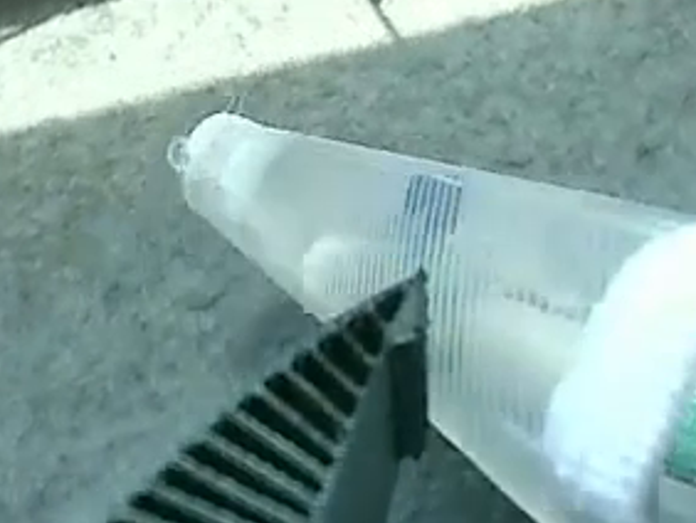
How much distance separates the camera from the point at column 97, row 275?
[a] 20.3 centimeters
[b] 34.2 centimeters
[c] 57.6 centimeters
b

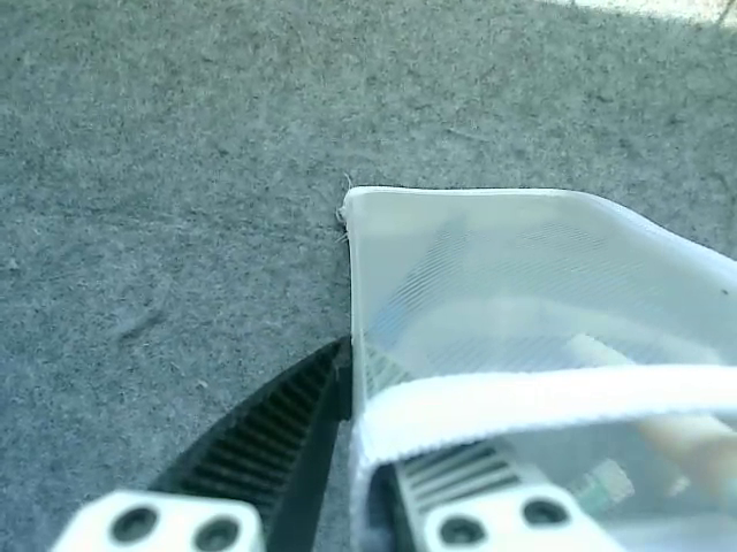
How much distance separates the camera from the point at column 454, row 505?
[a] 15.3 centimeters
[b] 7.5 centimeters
b

